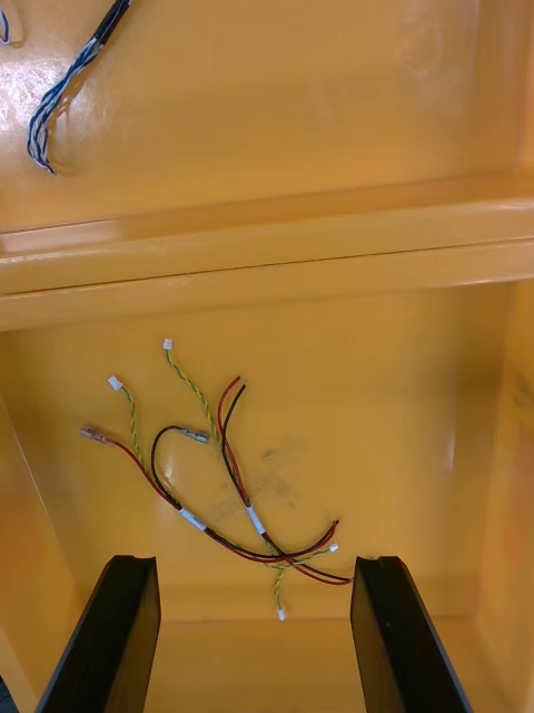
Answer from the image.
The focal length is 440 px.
Taking depth into account, point 157,166 and point 91,580 are 0.30 meters apart.
From point 178,75 to point 480,310 it is 0.19 meters.
Point 19,238 and point 320,289 are 0.15 meters apart.
Point 316,462 lies at roughly 0.28 meters from the camera.
Point 91,580 and point 157,166 differ in depth, and the closer of them is point 157,166.
In this photo, of point 480,310 and point 320,289, the one closer to the camera is point 320,289.
Point 19,238 lies at roughly 0.21 meters from the camera.
